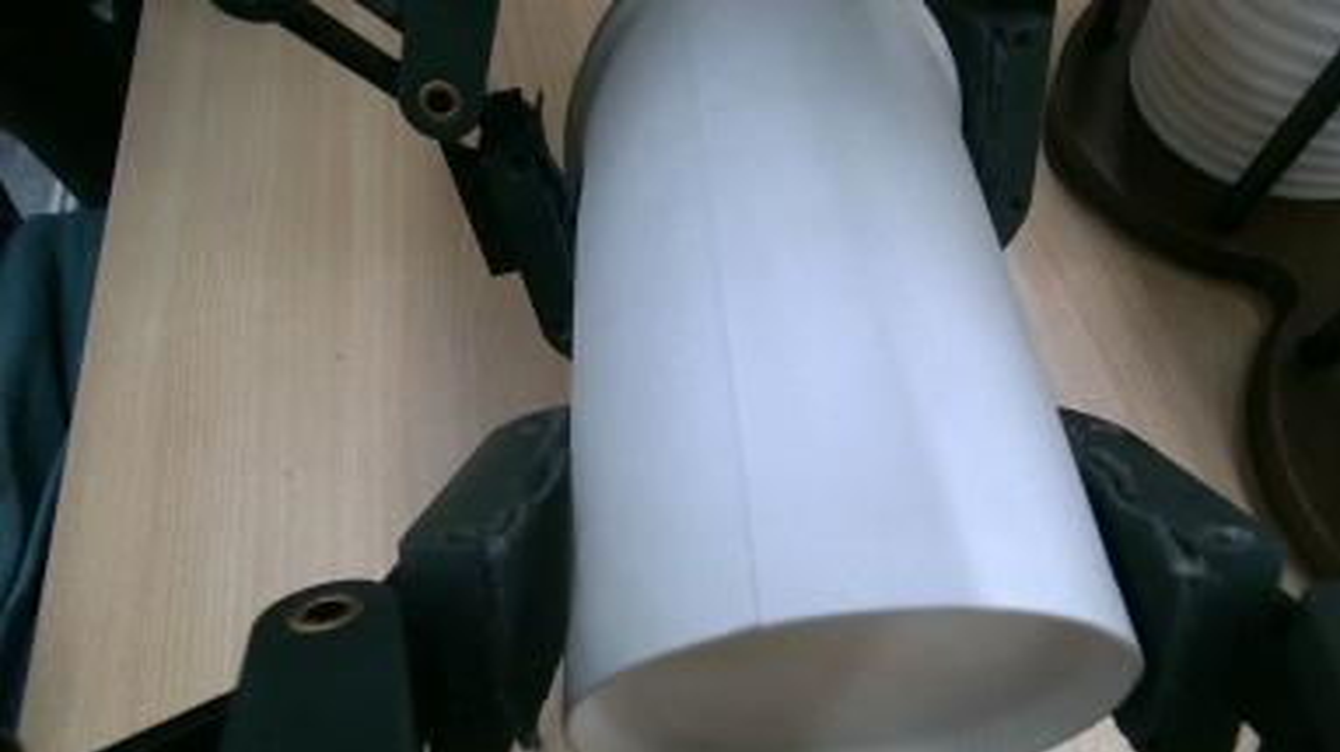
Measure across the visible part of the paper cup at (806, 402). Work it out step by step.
Physical span ≈ 5.0 cm
Edge pixels: (572, 402), (1051, 402)
Span in the image = 1051 − 572 = 479 px
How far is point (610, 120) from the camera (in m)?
0.099
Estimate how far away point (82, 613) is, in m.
0.182
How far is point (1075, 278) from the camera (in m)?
0.188
